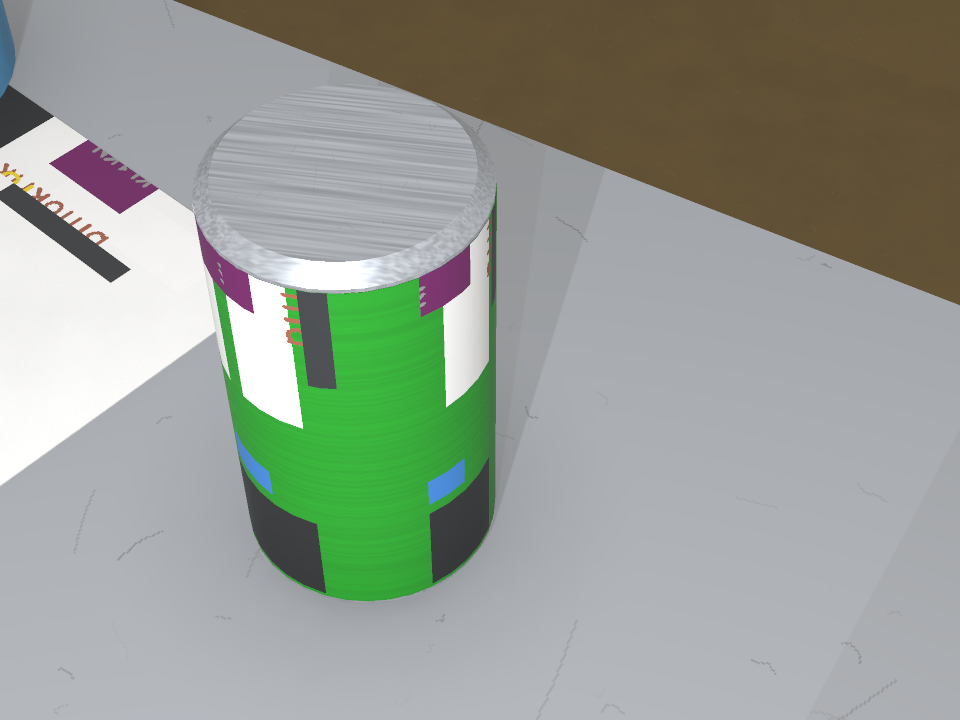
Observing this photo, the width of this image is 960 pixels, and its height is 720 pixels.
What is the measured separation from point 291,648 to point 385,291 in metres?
0.120

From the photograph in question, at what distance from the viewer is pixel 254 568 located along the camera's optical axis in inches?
16.68

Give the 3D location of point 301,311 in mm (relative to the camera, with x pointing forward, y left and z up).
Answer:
(333, 37, 10)

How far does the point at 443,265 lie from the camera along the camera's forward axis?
333 millimetres

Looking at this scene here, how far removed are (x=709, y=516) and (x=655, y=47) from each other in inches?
54.21

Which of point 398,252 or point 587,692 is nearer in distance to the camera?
point 398,252

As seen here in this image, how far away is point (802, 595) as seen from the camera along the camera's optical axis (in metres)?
0.417

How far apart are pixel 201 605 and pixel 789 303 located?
0.198 metres

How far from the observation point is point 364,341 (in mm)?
339

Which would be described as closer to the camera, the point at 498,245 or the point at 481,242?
the point at 481,242

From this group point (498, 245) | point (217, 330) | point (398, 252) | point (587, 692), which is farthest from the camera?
point (498, 245)

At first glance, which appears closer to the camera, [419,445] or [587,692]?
[419,445]

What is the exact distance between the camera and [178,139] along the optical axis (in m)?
0.541

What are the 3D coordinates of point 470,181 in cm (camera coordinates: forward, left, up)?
(34.3, 0.2, 3.8)

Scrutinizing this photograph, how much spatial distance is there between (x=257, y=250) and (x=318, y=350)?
2.6cm

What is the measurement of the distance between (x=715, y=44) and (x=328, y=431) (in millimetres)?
1468

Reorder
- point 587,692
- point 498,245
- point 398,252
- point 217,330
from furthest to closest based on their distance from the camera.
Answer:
1. point 498,245
2. point 587,692
3. point 217,330
4. point 398,252

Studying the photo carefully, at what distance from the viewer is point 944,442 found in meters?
0.451

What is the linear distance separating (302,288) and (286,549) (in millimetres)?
100

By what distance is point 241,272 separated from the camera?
33.3 cm

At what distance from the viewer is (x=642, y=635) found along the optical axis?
0.409 meters

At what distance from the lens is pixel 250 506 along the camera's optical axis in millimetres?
413

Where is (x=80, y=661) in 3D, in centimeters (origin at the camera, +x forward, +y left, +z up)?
(40.5, 10.1, -7.6)
